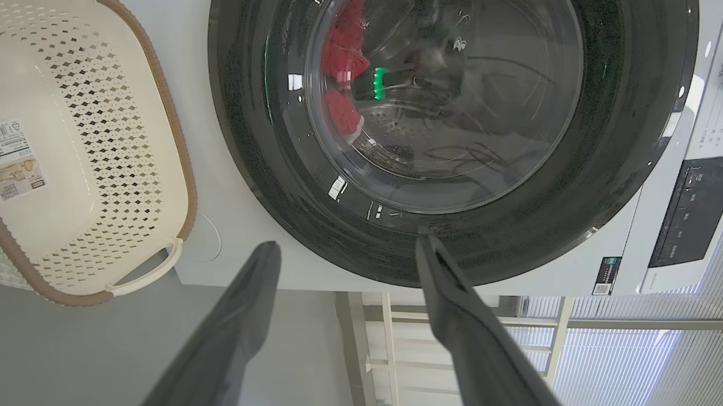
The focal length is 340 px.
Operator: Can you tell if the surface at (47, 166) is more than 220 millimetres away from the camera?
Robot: Yes
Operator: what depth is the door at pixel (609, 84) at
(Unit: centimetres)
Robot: 30.2 centimetres
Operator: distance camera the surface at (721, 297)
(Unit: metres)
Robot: 1.322 metres
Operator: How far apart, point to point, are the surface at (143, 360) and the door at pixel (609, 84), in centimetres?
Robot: 68.3 centimetres
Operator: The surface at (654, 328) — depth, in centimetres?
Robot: 143.5 centimetres
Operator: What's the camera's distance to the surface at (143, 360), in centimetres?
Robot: 50.0 centimetres
